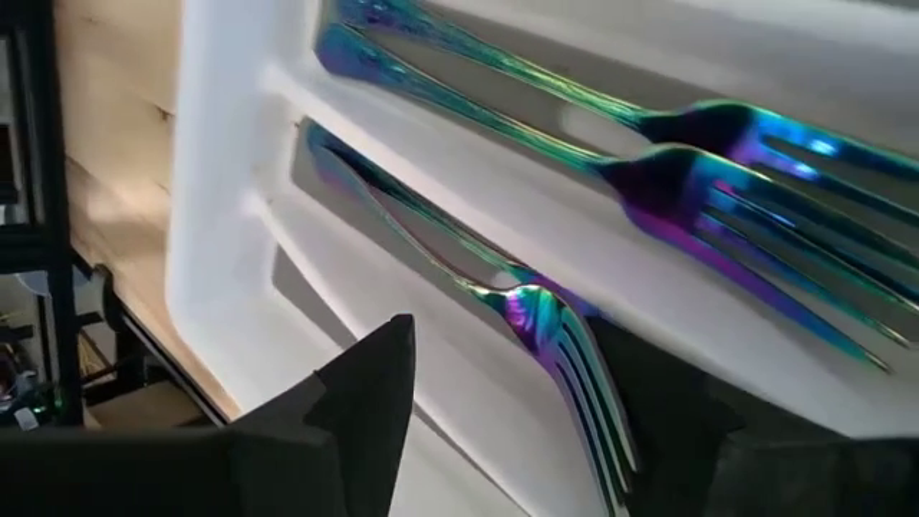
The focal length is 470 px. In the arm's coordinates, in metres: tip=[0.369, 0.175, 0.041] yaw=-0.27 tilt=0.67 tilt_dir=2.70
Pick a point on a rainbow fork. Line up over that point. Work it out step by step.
Rainbow fork: at (553, 338)
Spot straight below the gripper: (558, 300)
Offset right in the picture ≈ -0.001 m
Offset up in the picture ≈ -0.012 m
Picture right, in the arm's axes = (cos(yaw), sin(yaw)) = (cos(-0.27), sin(-0.27)) = (0.964, -0.267)
Picture up, in the arm's axes = (-sin(yaw), cos(yaw)) = (0.267, 0.964)
Move = offset right * picture right + offset up * picture up = -0.001 * (0.964, -0.267) + (-0.012) * (0.267, 0.964) = (-0.004, -0.011) m
New position = tip + move = (0.369, 0.175) + (-0.004, -0.011) = (0.365, 0.164) m
Distance to move = sqrt((-0.004)^2 + (-0.011)^2) = 0.012 m
Already lined up (within 0.02 m)? 0.012 < 0.02, so yes
